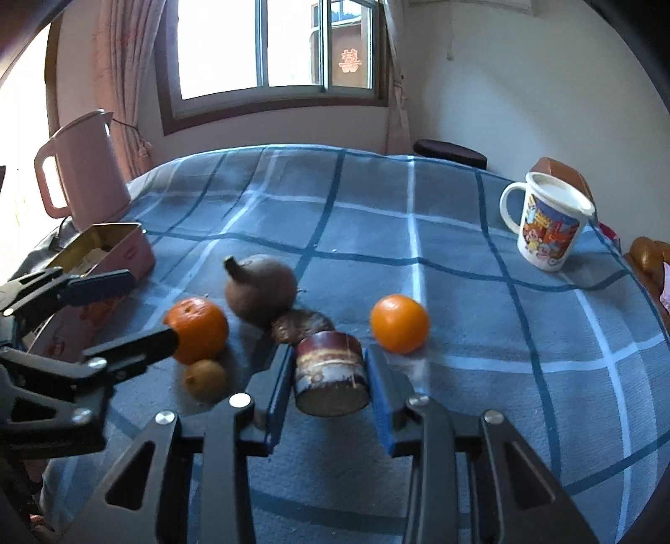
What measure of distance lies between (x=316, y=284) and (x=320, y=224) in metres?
0.101

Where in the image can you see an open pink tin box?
[104, 250]

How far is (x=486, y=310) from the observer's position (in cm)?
18.5

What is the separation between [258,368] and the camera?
15.2 centimetres

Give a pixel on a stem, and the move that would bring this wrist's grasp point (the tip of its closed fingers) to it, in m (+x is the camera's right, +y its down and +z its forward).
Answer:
[232,268], offset (-0.058, -0.048, 0.018)

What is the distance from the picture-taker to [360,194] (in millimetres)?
324

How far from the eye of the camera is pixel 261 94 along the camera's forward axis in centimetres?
113.6

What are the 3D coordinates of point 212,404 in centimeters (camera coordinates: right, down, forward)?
(-6.8, 7.1, 13.1)

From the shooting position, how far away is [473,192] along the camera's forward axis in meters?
0.297

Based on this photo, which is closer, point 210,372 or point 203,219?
point 210,372

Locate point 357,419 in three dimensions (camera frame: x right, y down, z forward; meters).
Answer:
(0.017, 0.073, 0.127)

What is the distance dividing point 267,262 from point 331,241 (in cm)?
11.3

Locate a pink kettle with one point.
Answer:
(82, 167)

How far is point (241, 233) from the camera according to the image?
0.265 m

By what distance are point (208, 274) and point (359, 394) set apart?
18.1 centimetres

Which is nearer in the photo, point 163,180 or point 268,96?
point 163,180

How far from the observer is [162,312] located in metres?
0.184

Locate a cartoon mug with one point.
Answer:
(547, 221)

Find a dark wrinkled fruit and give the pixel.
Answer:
(302, 325)

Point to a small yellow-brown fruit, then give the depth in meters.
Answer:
(205, 378), 0.125 meters

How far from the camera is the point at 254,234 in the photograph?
26.4 centimetres

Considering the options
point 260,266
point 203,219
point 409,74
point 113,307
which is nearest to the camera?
point 260,266

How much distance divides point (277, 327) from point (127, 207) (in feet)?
1.514
